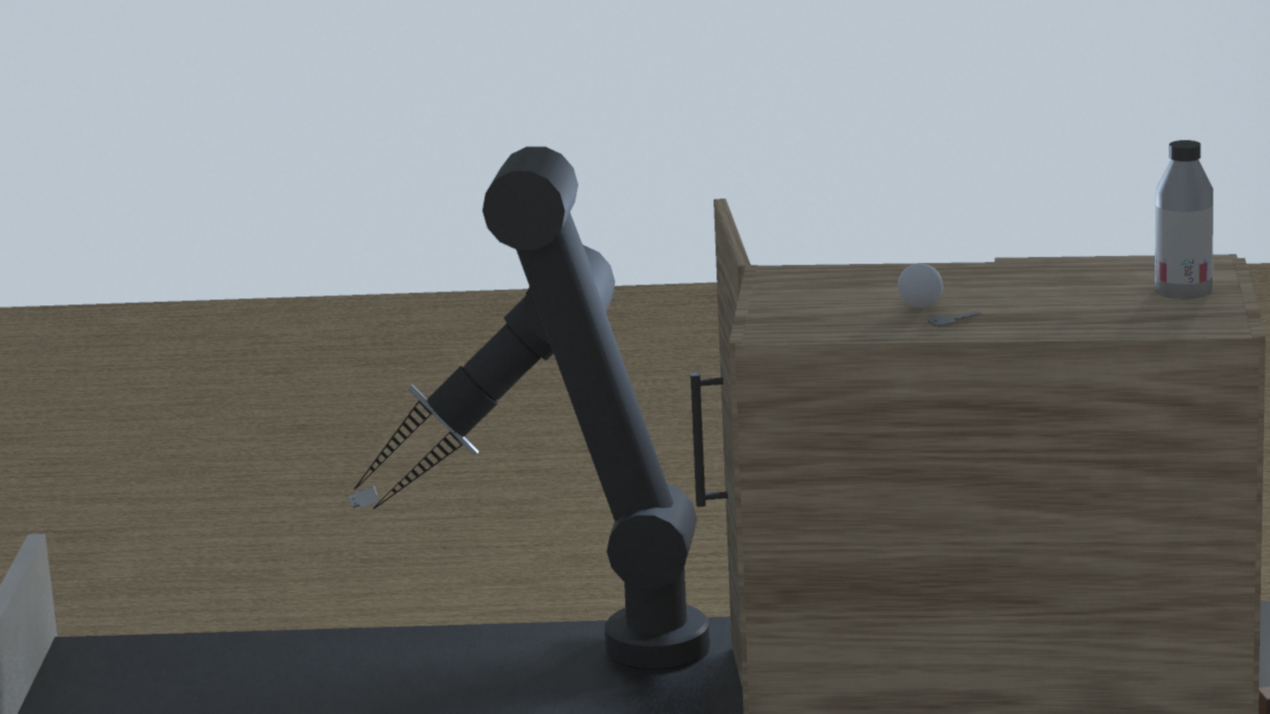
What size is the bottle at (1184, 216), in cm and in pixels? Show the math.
Real size ≈ 15.2 cm
Edges: (1184, 140), (1184, 298)
Apparent size = 298 - 140 = 158 px
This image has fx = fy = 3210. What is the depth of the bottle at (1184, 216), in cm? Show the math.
Depth = focal length × real size / apparent size = 3210 × 15.2 / 158 = 308.8 cm
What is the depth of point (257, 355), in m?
7.46
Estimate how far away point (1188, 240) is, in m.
3.02
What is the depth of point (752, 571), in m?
3.06
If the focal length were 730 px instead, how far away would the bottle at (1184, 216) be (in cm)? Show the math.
Depth = focal length × real size / apparent size = 730 × 15.2 / 158 = 70.2 cm
